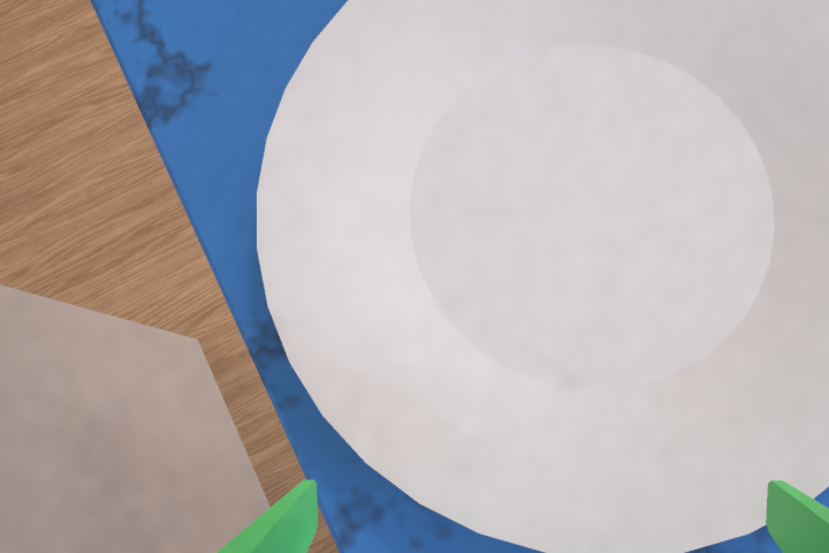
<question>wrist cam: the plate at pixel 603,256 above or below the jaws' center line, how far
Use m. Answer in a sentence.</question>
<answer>Viewed through the wrist-mounted camera, the plate at pixel 603,256 is displaced vertically from the gripper's boresight by 0.049 m up.</answer>
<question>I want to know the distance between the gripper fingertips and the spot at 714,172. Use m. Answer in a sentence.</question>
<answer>Measured from the fingertips, the spot at 714,172 is 0.123 m away.</answer>
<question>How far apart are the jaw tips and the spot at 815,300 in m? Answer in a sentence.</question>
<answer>The straight-line distance between the gripper tips and the spot at 815,300 is 0.108 m.</answer>
